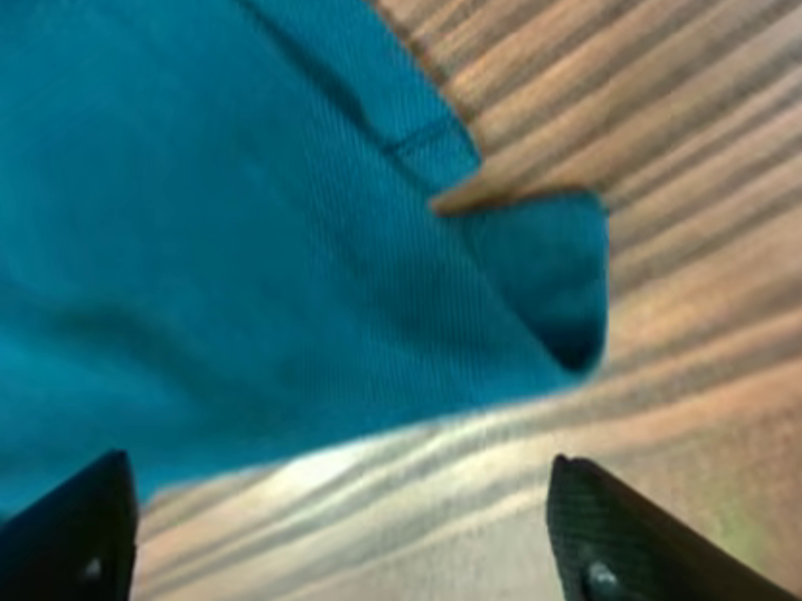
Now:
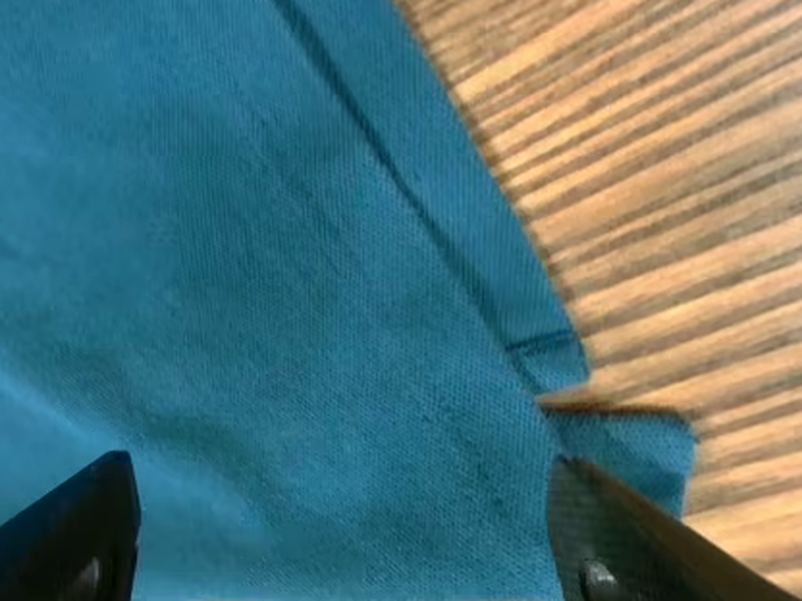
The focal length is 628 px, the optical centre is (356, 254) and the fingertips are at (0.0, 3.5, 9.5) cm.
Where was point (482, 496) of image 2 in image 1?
[388, 315]
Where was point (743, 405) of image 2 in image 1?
[653, 162]
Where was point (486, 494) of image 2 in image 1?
[391, 313]
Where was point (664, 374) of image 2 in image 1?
[562, 145]
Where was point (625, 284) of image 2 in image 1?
[499, 47]
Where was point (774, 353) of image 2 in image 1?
[675, 92]
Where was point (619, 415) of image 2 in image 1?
[523, 204]
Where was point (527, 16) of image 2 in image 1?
out of view
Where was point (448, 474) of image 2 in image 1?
[347, 301]
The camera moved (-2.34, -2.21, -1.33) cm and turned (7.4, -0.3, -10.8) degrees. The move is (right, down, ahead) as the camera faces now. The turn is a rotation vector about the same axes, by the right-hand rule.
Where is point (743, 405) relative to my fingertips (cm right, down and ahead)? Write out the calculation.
In image 1: (653, 162)
Lens distortion: small
Without the rotation = (653, 162) rotated by (-7.4, 0.3, 10.8) degrees = (660, 300)
Disparity in y = 300 − 405 = -105 px
Pixels from centre = 300 − 254 = 46 px
Depth = (focal length × move down − pixels from centre × move ahead) / disparity = (628 × (-2.21) − 46 × (-1.33)) / (-105) = (-1387.88 − (-61.18)) / (-105) = -1326.7 / (-105) = 12.6 cm
Right of the camera = (x − centre x) × depth / focal length = (743 − 356) × 12.6 / 628 = 7.8 cm
Down from the camera = (y − centre y) × depth / focal length = (405 − 254) × 12.6 / 628 = 3.0 cm
Offset = (right, down, depth) − fingertips = (7.8, 3.0, 12.6) − (0.0, 3.5, 9.5) = (7.8, -0.5, 3.1) cm
Between the fingers? no
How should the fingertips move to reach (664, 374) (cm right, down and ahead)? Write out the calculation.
In image 1: (562, 145)
Lens distortion: small
Without the rotation = (562, 145) rotated by (-7.4, 0.3, 10.8) degrees = (573, 267)
Disparity in y = 267 − 374 = -107 px
Pixels from centre = 267 − 254 = 13 px
Depth = (focal length × move down − pixels from centre × move ahead) / disparity = (628 × (-2.21) − 13 × (-1.33)) / (-107) = (-1387.88 − (-17.29)) / (-107) = -1370.59 / (-107) = 12.8 cm
Right of the camera = (x − centre x) × depth / focal length = (664 − 356) × 12.8 / 628 = 6.3 cm
Down from the camera = (y − centre y) × depth / focal length = (374 − 254) × 12.8 / 628 = 2.4 cm
Offset = (right, down, depth) − fingertips = (6.3, 2.4, 12.8) − (0.0, 3.5, 9.5) = (6.3, -1.1, 3.3) cm
Between the fingers? no
